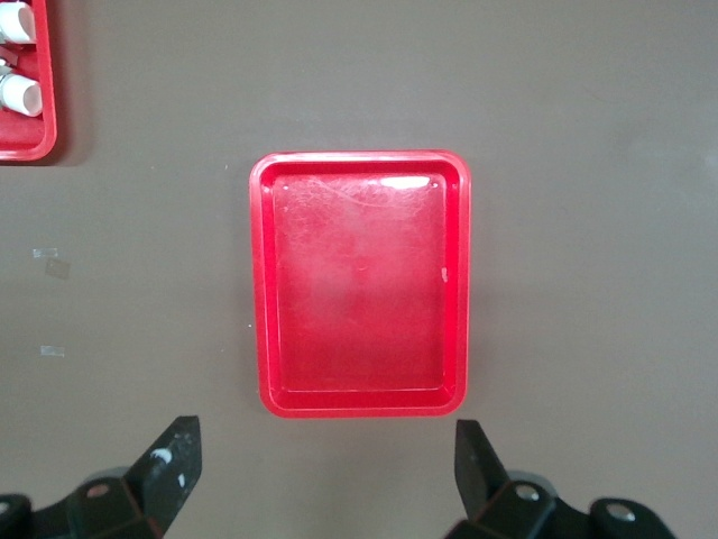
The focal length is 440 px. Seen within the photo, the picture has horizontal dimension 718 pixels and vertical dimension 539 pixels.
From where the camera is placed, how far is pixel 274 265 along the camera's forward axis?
0.555 m

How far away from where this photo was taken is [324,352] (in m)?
0.574

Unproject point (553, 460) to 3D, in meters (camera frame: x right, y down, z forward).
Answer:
(0.265, 0.262, 0.595)

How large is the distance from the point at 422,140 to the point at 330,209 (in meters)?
0.143

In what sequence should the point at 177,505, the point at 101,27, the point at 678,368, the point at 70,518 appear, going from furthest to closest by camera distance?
the point at 678,368
the point at 101,27
the point at 177,505
the point at 70,518

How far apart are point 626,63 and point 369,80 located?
315mm

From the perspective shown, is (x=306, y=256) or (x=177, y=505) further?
(x=306, y=256)

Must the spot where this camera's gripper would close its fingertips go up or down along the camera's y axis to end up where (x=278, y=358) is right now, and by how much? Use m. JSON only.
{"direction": "down", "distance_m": 0.055}

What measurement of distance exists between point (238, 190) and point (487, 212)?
31.7 centimetres

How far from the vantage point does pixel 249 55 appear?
1.726 feet

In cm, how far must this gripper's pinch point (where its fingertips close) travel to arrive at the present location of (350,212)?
41.0

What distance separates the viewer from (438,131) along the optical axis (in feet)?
1.764

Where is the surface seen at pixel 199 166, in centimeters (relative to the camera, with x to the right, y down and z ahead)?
(-20.5, -13.1, 54.4)

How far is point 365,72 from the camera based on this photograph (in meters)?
0.529

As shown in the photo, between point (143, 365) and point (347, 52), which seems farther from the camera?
point (143, 365)

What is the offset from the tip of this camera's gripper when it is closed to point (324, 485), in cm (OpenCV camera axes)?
(-4.1, 23.8, 43.7)

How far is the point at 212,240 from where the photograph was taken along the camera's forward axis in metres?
0.556

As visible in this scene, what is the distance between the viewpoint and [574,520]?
102 mm

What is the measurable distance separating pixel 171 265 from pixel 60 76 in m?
0.265

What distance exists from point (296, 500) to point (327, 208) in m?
0.406

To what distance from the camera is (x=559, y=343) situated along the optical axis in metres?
0.573

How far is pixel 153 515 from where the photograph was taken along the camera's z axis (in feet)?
0.380

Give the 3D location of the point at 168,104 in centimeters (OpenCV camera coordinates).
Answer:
(-23.9, -20.6, 53.4)

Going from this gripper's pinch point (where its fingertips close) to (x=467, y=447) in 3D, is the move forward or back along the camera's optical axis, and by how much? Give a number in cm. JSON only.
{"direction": "back", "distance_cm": 3.3}

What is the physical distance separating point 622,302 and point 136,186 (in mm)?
646

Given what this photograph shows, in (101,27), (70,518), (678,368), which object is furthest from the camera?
(678,368)

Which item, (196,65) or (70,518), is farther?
(196,65)
